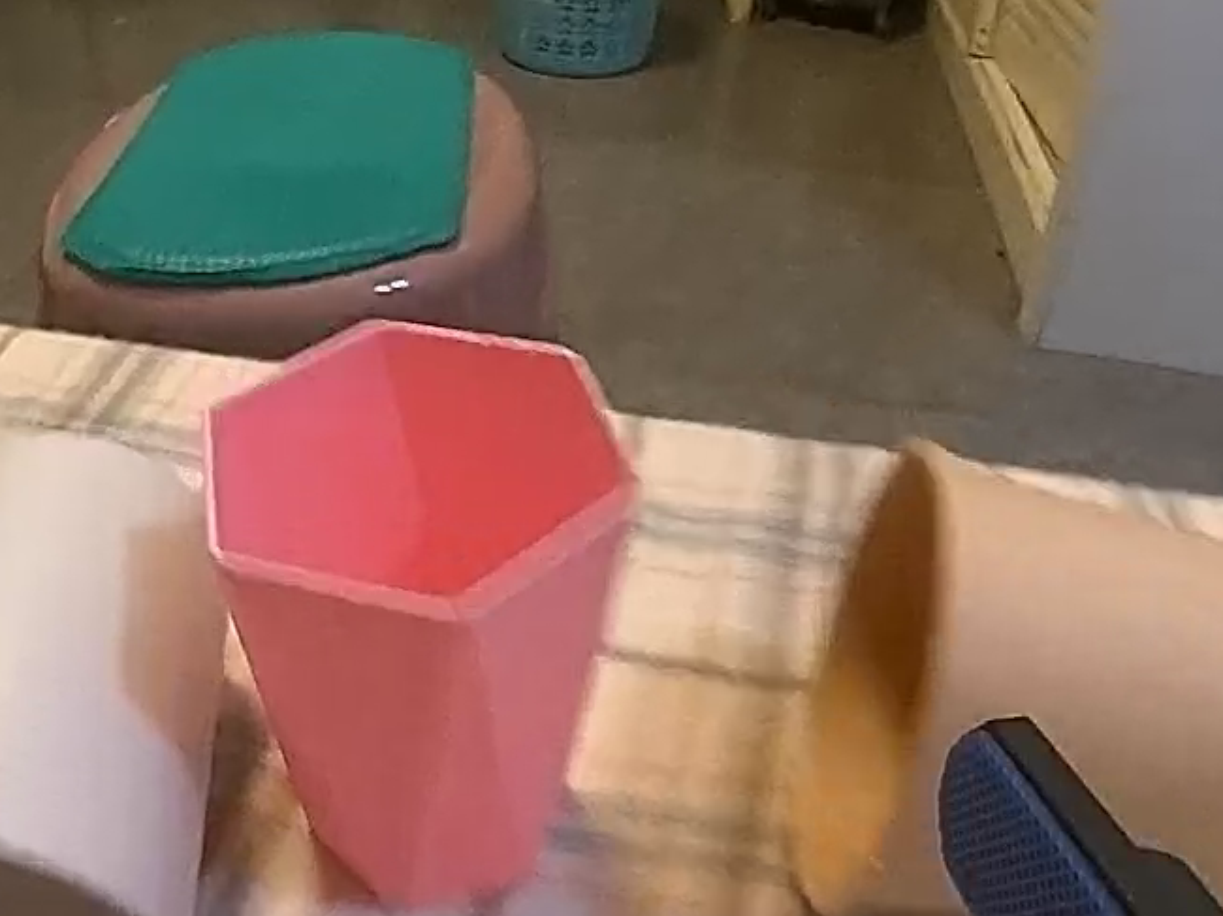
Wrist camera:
(1) Suppose two copies of the teal cushion at (294, 185) slid sideways at the same speed in opposite directions. Which way, right or left, is the one that exits the photo first going?
Solution: Left
(2) Imagine arms parked at each side of the frame. Which arm, right or left, would need to stretch more to reach the pink hexagonal cup at (422, 619)?
Solution: Right
(3) Should a centred tool travel towards or away from the right side of the frame to grab the white cup at (72, 713)?
Solution: Away from
(4) Suppose the photo fades out column by column, beginning on the left. Is the white cup at (72, 713) gone before the middle of the picture?
Solution: Yes
